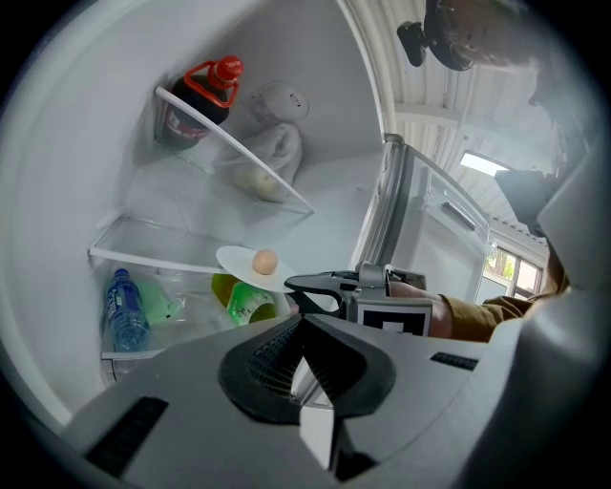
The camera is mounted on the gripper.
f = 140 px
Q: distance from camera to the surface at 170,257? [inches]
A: approximately 13.7in
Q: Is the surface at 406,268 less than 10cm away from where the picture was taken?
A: nope
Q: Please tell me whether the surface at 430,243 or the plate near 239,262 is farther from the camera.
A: the surface at 430,243
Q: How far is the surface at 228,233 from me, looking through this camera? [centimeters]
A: approximately 49.8cm
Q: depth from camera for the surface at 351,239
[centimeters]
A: approximately 34.1cm
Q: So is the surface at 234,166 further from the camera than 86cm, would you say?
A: nope
